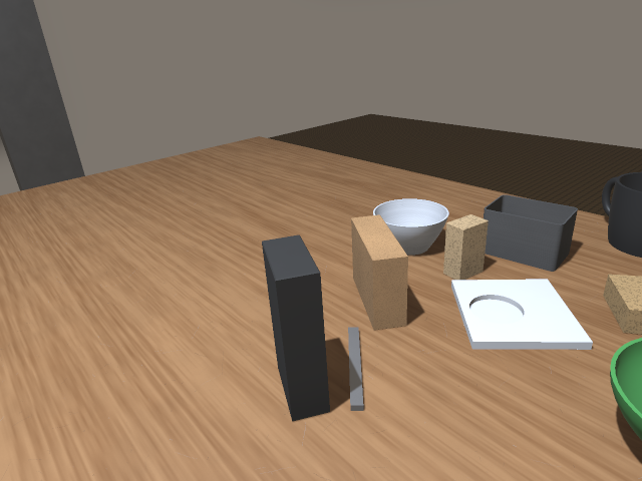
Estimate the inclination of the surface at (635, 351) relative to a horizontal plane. 76 deg
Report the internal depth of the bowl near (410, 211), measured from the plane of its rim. 45 mm
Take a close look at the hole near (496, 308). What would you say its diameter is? 52 mm
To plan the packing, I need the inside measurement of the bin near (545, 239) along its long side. 89 mm
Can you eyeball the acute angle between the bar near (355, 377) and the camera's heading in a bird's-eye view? 4 deg
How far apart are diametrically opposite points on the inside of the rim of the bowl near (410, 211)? 93 mm
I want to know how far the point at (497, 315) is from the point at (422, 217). 206 mm
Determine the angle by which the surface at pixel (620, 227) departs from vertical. 5 deg
